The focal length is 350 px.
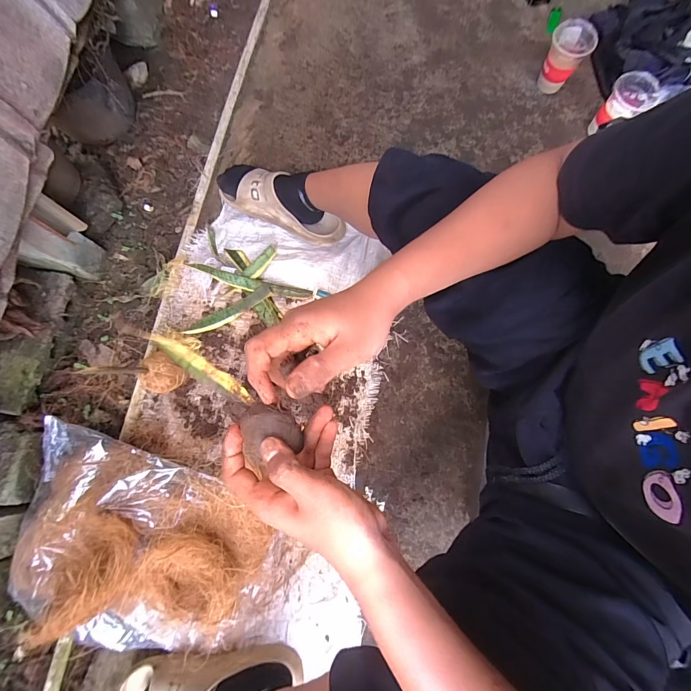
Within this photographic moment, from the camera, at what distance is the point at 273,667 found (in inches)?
22.73

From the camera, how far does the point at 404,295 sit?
0.980 ft

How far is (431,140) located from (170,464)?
0.906m

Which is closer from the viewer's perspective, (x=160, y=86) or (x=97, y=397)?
(x=97, y=397)

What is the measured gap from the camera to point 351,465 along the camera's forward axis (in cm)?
67.4

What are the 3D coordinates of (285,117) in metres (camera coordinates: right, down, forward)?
(-0.147, -0.562, 0.865)

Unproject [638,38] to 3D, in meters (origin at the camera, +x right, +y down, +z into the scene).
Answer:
(0.694, -0.726, 0.832)

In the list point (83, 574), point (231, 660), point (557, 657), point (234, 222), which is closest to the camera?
point (557, 657)

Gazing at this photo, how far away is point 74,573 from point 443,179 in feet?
2.348

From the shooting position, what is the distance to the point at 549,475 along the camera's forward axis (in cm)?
40.8

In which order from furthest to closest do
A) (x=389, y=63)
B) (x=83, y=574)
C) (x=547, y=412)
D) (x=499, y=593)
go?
1. (x=389, y=63)
2. (x=83, y=574)
3. (x=547, y=412)
4. (x=499, y=593)

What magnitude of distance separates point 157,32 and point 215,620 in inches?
49.44

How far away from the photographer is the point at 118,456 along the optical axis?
608 mm

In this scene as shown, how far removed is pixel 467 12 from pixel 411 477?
121.9 cm

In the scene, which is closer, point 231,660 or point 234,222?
point 231,660

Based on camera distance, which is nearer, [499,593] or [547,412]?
[499,593]

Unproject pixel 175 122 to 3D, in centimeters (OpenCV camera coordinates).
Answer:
(-41.2, -54.0, 85.0)

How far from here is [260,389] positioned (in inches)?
9.77

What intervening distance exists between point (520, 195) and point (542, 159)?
4.8cm

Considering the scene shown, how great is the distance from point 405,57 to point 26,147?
2.839ft

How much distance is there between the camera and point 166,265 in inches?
29.72

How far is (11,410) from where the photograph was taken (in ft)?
2.172

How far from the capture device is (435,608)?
250mm
